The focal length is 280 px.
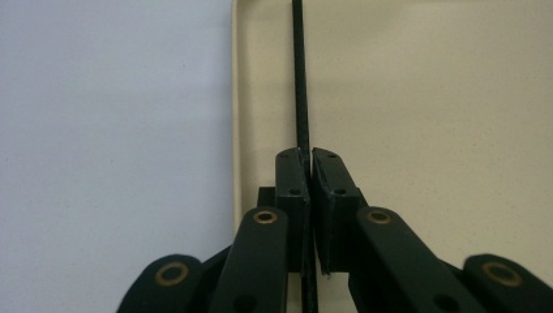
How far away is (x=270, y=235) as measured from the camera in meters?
0.063

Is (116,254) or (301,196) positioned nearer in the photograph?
(301,196)

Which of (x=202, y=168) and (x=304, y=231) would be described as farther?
(x=202, y=168)

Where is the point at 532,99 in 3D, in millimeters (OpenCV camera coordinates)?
(132, -29, 145)

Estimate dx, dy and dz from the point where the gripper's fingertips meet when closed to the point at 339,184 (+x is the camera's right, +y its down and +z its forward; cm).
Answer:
(0.8, 0.0, -3.5)

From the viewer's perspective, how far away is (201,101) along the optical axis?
14.0 cm

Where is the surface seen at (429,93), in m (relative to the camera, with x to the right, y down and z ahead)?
(0.079, -0.033, 0.145)

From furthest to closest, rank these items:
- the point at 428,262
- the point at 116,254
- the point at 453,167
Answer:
the point at 453,167
the point at 116,254
the point at 428,262

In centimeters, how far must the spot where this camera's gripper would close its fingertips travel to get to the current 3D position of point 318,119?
3.5

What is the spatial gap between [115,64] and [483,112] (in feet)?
0.630

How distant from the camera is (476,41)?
6.52 inches

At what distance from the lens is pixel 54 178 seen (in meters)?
0.118

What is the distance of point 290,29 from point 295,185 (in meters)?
0.118

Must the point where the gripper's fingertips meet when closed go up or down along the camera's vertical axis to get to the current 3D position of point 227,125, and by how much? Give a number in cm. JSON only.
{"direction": "up", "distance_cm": 2.2}

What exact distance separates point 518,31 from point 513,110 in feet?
0.217

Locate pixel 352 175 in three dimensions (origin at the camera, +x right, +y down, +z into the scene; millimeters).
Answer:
(33, 8, 121)

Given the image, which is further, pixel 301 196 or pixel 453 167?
pixel 453 167

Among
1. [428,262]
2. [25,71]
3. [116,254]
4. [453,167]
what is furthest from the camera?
[25,71]

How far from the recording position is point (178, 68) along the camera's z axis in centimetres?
15.1

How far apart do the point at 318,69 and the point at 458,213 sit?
3.68 inches

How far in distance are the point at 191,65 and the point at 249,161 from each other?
69 millimetres

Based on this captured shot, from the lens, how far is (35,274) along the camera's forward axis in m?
0.100

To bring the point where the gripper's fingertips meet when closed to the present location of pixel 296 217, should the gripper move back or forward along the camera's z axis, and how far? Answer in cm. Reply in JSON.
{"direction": "back", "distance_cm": 3.7}

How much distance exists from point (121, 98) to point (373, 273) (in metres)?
0.138

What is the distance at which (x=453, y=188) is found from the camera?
0.392ft

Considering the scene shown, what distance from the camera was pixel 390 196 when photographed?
4.61 inches

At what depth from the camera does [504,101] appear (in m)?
0.144
